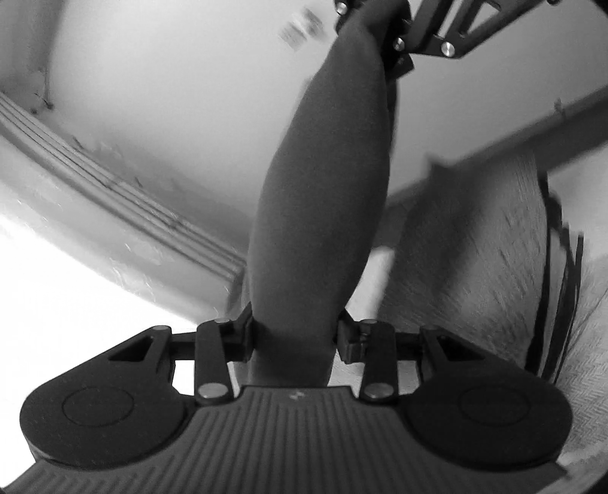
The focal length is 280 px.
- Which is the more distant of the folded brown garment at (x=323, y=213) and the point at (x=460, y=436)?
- That would be the folded brown garment at (x=323, y=213).
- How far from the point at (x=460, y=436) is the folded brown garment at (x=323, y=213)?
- Approximately 9.0 centimetres.
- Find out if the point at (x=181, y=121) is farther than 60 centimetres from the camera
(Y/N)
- Y
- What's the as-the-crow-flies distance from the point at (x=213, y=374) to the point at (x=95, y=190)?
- 161.0 centimetres or so.
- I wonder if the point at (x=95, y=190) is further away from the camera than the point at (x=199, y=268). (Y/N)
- N
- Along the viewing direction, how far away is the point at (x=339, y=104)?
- About 10.7 centimetres from the camera.
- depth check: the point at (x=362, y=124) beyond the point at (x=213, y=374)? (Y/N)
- Y
